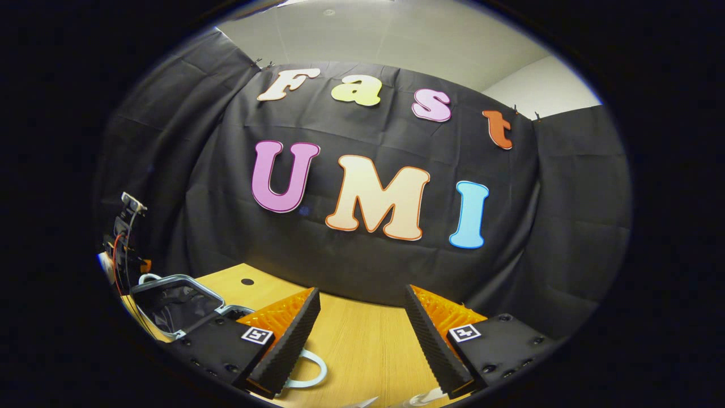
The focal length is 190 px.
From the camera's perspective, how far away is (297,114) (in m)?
0.71

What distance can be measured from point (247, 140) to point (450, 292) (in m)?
1.26

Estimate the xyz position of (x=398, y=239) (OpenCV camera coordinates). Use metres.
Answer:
(0.139, 0.139, 0.698)

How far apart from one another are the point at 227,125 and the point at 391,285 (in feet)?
4.04

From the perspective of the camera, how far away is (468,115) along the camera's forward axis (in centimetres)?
73.7

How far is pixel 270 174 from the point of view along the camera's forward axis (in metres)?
0.68

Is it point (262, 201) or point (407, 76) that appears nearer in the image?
point (262, 201)

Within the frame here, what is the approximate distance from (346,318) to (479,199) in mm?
799

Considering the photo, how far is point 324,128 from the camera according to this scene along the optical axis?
705 mm

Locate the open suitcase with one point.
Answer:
(170,283)

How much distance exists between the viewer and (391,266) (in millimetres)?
697

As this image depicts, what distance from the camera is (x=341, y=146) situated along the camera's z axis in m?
0.70

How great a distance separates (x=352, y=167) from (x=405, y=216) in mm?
304

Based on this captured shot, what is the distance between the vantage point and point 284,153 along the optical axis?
2.257 feet

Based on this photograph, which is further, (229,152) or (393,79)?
(393,79)

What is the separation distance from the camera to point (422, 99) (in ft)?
2.45

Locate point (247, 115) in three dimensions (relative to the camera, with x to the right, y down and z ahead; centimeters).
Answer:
(-61.9, -56.3, 69.3)
